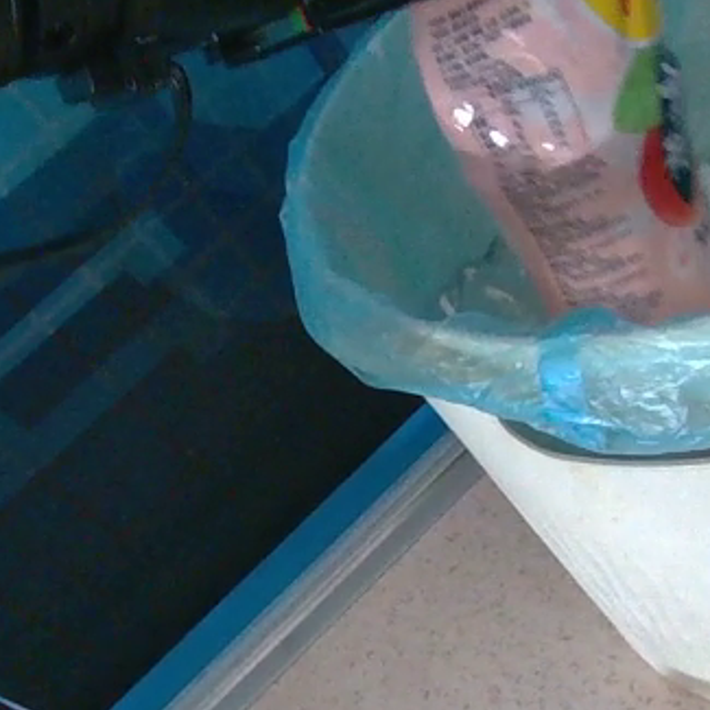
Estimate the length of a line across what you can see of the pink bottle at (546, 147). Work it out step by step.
Physical size ≈ 6.3 cm
Edges: (465, 174), (681, 103)
Size in pixels = √((681 - 465)² + (174 - 103)²) = 227 px
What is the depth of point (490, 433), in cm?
25.4
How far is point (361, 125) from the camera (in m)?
0.317
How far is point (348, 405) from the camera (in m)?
0.623
